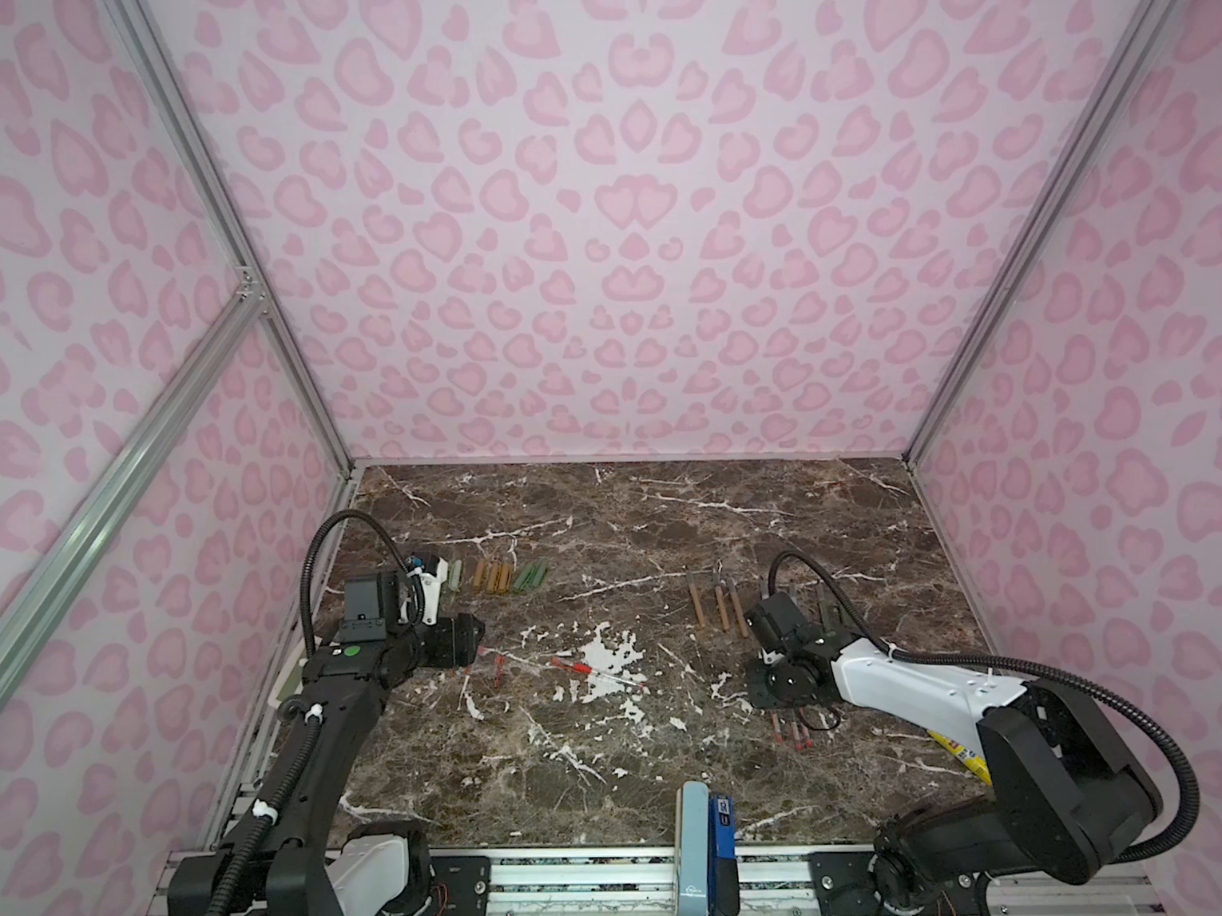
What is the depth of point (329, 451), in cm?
120.8
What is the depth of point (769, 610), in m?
0.734
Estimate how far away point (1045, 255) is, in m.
0.904
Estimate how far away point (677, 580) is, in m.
1.046
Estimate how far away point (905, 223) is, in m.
0.909
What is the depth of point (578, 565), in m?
1.067
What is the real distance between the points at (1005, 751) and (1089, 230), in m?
0.777
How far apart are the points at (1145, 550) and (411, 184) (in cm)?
110.8
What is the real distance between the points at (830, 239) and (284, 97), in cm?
79.6
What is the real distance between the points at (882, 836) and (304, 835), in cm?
59.7
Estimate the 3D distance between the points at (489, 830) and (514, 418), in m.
0.726
